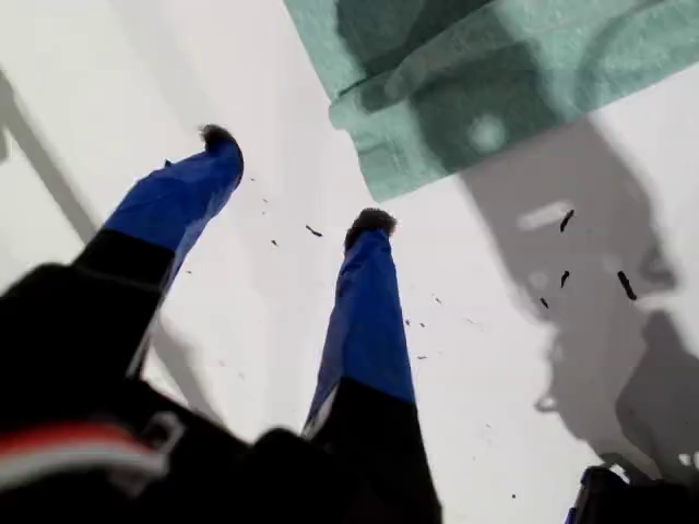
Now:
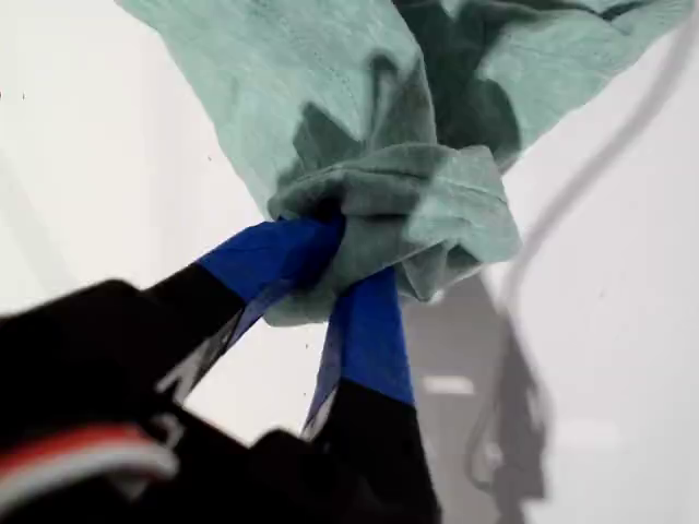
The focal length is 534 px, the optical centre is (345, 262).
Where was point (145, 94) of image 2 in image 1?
out of view
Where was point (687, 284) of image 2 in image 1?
out of view
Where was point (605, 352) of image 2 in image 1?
out of view
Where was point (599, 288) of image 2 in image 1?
out of view
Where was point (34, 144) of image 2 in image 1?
out of view
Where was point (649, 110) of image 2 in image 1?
out of view
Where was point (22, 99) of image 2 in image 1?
out of view
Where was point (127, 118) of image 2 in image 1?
out of view
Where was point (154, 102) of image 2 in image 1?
out of view
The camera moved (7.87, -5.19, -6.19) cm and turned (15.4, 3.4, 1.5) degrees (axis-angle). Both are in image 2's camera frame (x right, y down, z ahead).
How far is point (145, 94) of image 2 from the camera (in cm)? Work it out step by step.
In image 1: out of view, so can't triangulate
Estimated depth ≈ 27.9 cm
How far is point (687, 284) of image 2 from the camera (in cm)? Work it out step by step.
In image 1: out of view, so can't triangulate
Estimated depth ≈ 22.2 cm
